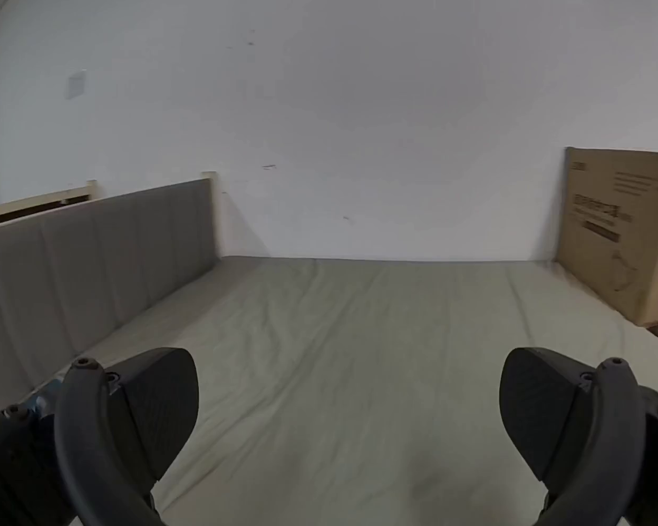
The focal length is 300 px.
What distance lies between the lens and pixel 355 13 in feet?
2.894

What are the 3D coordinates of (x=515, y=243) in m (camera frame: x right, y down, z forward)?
(0.782, -0.060, 1.099)

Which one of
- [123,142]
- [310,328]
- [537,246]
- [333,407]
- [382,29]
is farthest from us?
[123,142]

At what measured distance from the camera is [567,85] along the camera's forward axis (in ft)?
2.668

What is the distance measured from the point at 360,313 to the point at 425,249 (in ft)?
1.668

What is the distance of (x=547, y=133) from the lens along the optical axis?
36.02 inches

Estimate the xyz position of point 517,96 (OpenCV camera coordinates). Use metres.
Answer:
(0.740, -0.631, 0.888)

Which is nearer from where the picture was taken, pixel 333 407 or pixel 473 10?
pixel 333 407

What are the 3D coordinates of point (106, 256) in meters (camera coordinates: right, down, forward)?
(-0.594, 0.007, 0.667)

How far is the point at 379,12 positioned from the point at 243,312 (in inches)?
46.44

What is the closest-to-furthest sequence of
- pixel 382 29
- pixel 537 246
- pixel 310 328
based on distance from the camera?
pixel 310 328 < pixel 382 29 < pixel 537 246

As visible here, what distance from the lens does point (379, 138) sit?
3.465 feet

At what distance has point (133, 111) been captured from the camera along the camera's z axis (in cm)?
118.1

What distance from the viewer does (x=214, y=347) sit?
26.47 inches

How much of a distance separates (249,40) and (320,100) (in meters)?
0.425

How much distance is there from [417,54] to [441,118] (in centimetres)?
27.3

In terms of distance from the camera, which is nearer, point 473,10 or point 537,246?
point 473,10

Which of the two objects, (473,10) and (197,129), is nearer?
(473,10)

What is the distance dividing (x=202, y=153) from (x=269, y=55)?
515 mm

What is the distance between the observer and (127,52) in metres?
1.072

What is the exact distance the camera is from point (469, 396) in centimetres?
49.1

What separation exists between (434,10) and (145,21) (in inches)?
55.74

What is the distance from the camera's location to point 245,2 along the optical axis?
36.20 inches
